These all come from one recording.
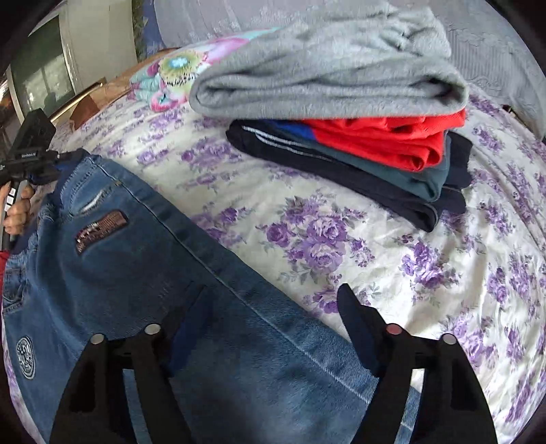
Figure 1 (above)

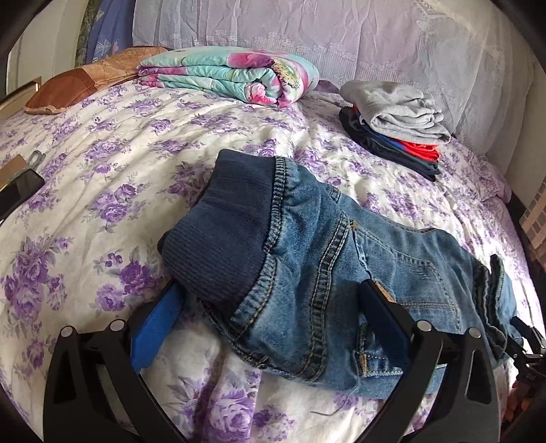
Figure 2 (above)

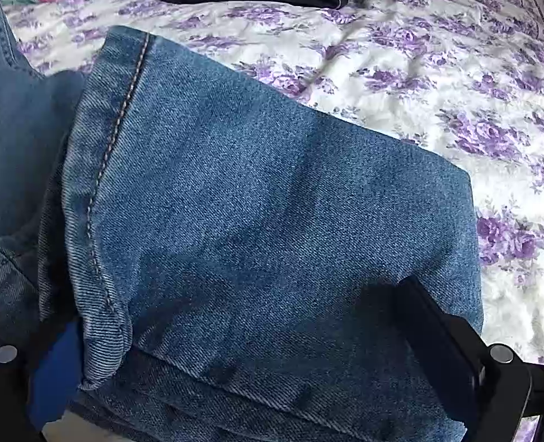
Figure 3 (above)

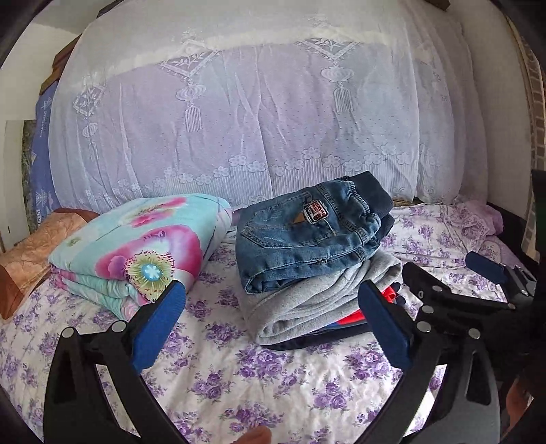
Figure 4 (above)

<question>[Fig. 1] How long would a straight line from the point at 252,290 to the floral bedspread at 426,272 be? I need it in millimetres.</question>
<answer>134 millimetres.</answer>
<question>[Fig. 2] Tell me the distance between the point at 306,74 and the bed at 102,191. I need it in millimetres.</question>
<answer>543 millimetres.</answer>
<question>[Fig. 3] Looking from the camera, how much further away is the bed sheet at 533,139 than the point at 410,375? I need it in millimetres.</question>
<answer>119 millimetres.</answer>
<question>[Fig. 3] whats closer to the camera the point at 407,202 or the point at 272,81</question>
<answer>The point at 407,202.</answer>
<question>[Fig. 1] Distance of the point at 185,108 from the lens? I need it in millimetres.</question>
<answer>290 millimetres.</answer>
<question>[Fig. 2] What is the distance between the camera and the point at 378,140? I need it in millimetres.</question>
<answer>380 millimetres.</answer>
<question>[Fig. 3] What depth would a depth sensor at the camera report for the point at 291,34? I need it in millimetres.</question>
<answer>291 millimetres.</answer>
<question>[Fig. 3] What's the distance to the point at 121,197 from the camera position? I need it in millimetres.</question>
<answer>96 millimetres.</answer>
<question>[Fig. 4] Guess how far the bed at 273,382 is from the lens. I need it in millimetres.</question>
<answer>224 millimetres.</answer>
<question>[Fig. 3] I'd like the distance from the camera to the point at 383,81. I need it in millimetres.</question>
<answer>244 millimetres.</answer>
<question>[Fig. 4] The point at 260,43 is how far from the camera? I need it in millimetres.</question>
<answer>468 millimetres.</answer>
